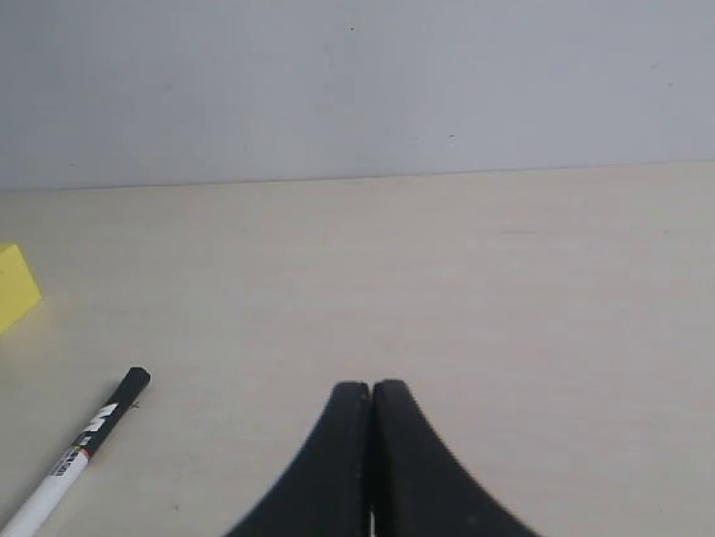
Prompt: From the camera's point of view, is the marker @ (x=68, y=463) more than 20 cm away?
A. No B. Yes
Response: B

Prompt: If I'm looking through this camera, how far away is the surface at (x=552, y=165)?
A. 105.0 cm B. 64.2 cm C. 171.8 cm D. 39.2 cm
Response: B

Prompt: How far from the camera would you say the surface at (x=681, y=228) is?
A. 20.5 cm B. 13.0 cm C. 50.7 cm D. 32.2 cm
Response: C

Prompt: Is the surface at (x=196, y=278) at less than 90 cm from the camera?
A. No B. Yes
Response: B

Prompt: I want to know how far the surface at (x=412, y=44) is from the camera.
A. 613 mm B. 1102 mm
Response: A

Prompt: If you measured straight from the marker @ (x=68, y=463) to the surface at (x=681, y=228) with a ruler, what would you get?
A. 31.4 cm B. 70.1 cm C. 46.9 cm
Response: C

